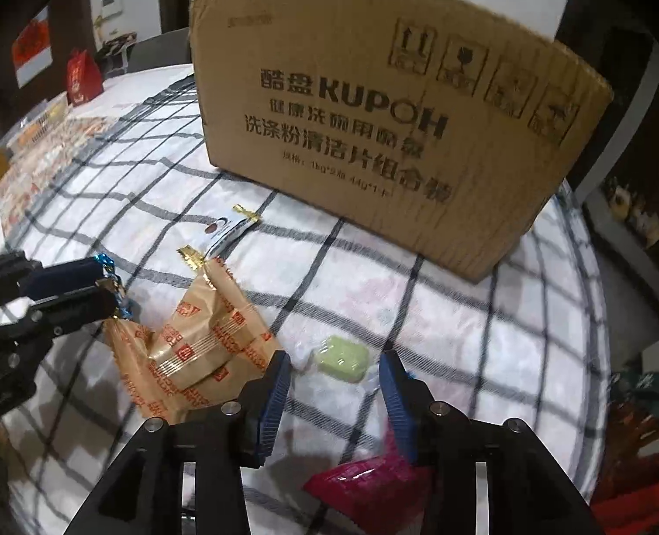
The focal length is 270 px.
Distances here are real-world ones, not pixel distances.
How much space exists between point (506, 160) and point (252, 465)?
0.15m

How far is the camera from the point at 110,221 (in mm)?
176

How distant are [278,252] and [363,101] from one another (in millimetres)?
104

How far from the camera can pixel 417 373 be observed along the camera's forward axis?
13.4 centimetres

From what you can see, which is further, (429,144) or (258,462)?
(429,144)

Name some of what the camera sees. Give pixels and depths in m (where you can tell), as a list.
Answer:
- cardboard box (387,114): 0.111 m
- pink packet (370,495): 0.080 m
- red bag (82,75)
- pale green wrapped sweet (343,358): 0.137 m

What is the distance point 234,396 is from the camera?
103mm

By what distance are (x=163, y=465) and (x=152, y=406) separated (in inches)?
2.16

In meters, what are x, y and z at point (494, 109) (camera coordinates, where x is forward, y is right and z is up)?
(0.081, 0.067, 0.067)

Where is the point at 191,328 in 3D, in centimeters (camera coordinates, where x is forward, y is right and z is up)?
(10.0, -5.8, -2.5)

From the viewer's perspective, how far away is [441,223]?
0.469 ft

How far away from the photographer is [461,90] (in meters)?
0.08

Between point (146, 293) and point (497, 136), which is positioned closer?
point (497, 136)

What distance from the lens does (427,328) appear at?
14.9cm

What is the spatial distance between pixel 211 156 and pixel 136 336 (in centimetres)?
16.1

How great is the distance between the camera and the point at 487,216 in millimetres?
122

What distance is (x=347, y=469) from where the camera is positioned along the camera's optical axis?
0.09 metres
